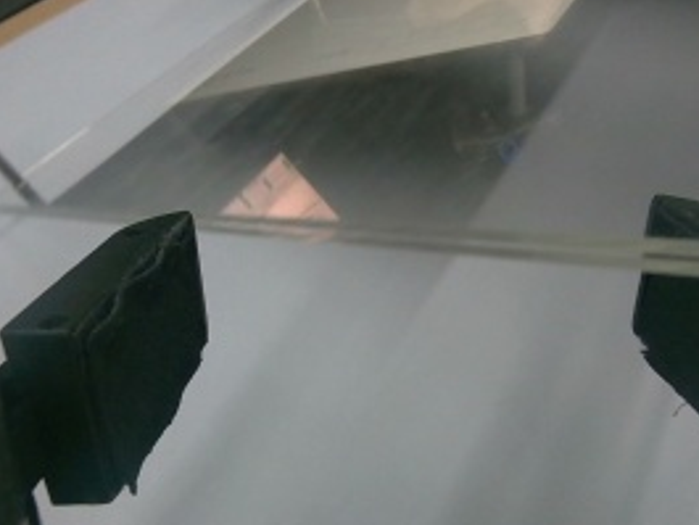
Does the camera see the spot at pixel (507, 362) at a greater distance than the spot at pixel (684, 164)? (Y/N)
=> N.
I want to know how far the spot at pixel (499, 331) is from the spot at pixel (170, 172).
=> 0.166 m.
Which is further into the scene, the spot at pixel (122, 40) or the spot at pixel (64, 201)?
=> The spot at pixel (122, 40).
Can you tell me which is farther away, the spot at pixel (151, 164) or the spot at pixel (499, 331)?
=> The spot at pixel (151, 164).
